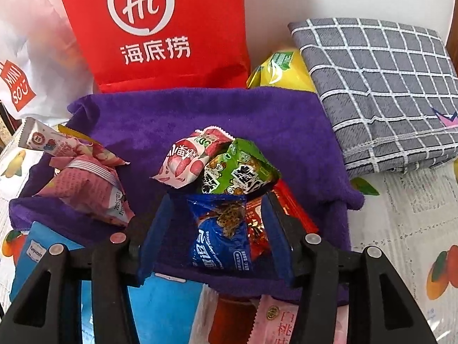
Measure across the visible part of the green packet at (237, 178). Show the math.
Real size: about 4.0 cm
Endpoints: (217, 155), (249, 193)
Size in pixels = sqrt((249 - 217)^2 + (193 - 155)^2) = 50 px
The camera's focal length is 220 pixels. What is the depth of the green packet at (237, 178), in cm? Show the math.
Depth = focal length * real size / size in pixels = 220 * 4.0 / 50 = 17.6 cm
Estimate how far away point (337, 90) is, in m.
0.20
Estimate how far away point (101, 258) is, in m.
0.06
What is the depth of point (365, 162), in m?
0.17
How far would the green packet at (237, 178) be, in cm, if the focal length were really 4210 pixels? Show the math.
Depth = focal length * real size / size in pixels = 4210 * 4.0 / 50 = 336.8 cm
